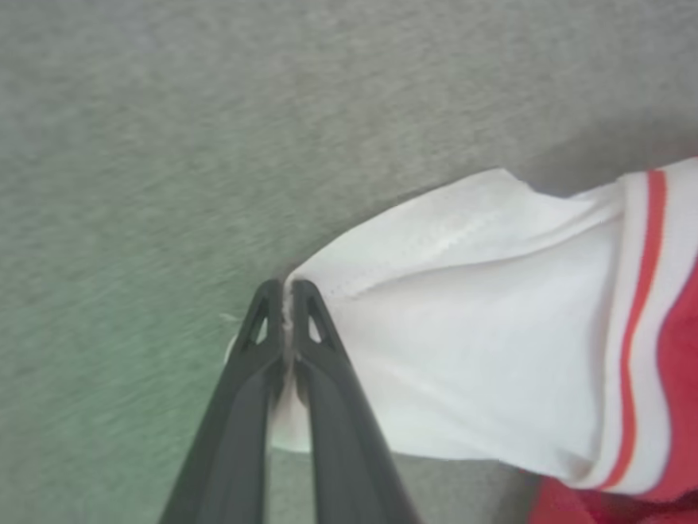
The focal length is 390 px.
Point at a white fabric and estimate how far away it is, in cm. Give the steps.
Location: (467, 282)
Edge pixels: (434, 456), (463, 179)
Size in the image = √((463 - 434)² + (456 - 179)²) = 279 px
Physical size ≈ 7.8 cm
Depth = focal length · physical size / size in the image = 390 · 7.8 / 279 = 10.9 cm
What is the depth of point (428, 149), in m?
0.104
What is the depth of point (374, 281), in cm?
10.3
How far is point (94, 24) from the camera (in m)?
0.096
